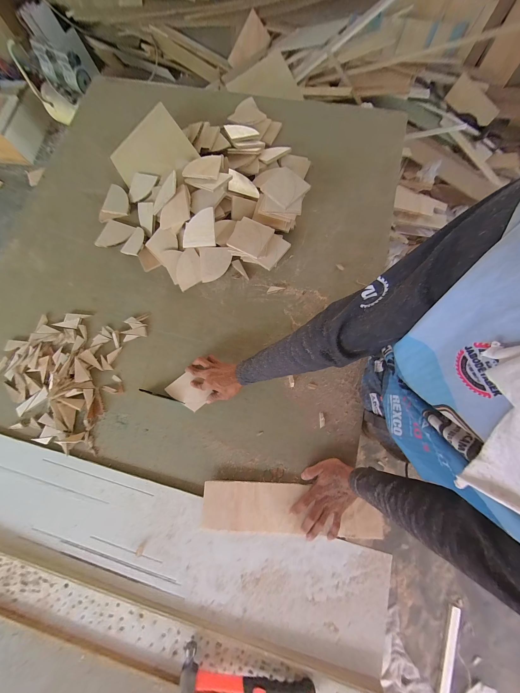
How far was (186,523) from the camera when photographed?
517 mm

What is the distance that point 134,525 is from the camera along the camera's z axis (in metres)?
0.516

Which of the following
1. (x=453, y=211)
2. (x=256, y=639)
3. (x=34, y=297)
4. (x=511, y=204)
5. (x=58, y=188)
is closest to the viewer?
(x=511, y=204)

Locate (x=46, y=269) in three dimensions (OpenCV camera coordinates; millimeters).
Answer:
(-658, -237, 681)

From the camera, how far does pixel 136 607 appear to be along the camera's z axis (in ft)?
1.582

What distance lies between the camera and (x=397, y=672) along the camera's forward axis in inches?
39.49

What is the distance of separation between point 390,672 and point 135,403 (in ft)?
5.478

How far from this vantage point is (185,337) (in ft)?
2.072

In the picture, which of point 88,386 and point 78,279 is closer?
point 88,386

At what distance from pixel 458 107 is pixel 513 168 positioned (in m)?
0.442

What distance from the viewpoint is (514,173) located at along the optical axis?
3.946ft

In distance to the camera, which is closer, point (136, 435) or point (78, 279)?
point (136, 435)

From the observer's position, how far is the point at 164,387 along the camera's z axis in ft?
1.972

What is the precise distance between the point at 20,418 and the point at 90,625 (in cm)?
50.3

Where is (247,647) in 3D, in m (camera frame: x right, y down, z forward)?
(-0.027, 0.625, 0.457)

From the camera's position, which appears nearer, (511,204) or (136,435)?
(511,204)

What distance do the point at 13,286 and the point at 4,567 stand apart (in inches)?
28.45

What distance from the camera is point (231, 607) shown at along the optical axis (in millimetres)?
476

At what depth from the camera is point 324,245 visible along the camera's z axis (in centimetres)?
68.4

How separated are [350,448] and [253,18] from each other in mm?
2598

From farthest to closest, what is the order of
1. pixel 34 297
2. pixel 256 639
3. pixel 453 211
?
pixel 453 211 > pixel 34 297 > pixel 256 639

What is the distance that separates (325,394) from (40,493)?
742 mm

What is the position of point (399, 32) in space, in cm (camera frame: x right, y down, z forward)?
(62.5, -140.9, 99.0)
